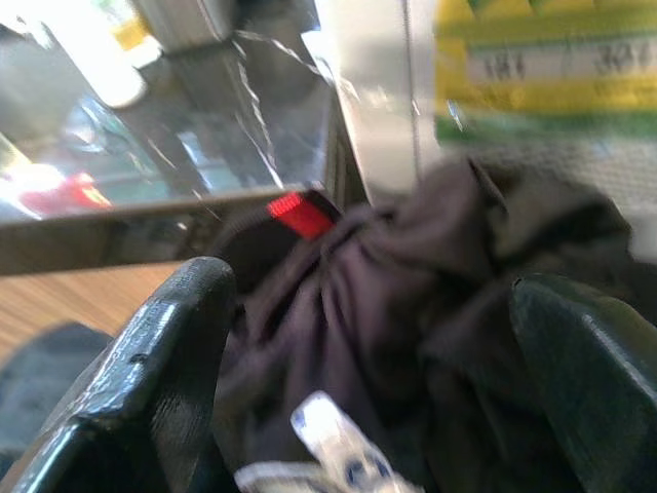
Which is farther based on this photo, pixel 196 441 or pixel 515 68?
pixel 515 68

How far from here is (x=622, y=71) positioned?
15.0 cm

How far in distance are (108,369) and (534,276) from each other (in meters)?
0.085

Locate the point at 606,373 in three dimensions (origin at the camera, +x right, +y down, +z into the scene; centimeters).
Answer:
(4.4, 2.1, 6.7)

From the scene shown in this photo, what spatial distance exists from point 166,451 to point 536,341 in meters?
0.075

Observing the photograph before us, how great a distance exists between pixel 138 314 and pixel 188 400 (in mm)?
18

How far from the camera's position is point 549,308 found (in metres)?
0.084

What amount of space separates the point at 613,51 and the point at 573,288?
110 millimetres

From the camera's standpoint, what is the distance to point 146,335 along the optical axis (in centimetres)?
6.6

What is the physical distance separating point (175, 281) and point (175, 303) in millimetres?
13

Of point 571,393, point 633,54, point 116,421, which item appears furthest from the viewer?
point 633,54

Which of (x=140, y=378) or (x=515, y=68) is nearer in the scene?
(x=140, y=378)

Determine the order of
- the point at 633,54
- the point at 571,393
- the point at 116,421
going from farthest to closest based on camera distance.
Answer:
the point at 633,54
the point at 571,393
the point at 116,421

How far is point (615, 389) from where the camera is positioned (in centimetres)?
6.5

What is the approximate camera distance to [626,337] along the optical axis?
6.6 cm

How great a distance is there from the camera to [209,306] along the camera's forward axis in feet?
0.266

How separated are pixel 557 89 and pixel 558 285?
0.364 ft

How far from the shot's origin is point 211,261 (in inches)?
3.83

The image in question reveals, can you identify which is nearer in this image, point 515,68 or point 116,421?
point 116,421

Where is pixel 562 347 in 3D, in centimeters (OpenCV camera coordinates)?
(4.4, 2.0, 8.0)

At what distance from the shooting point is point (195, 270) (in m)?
0.090

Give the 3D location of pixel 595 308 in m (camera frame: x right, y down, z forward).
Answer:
(0.047, 0.012, 0.074)

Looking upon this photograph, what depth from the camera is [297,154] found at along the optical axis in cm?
37.3
